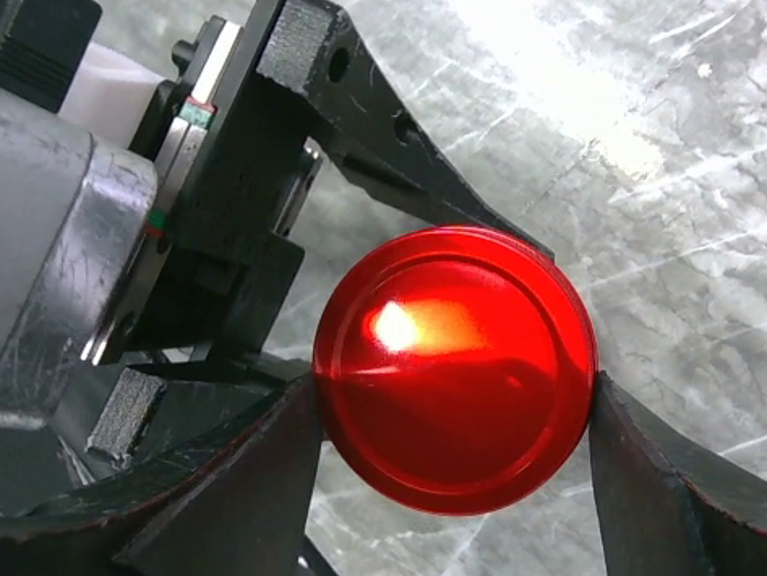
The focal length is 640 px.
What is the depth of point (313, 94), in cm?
13.7
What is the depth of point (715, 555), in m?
0.068
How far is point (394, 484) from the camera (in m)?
0.142
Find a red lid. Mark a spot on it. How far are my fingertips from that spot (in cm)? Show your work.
Where the fingertips would meet: at (452, 394), depth ≈ 14.9 cm
Red lid: at (454, 354), depth ≈ 13.9 cm
Forward = object depth - fingertip depth = 13.9 - 14.9 = -1.0 cm
Right of the fingertips ≈ 0.1 cm
Down from the fingertips ≈ -1.0 cm
Distance = √(forward² + right² + down²) = √((-1.0)² + 0.1² + (-1.0)²) = 1.4 cm
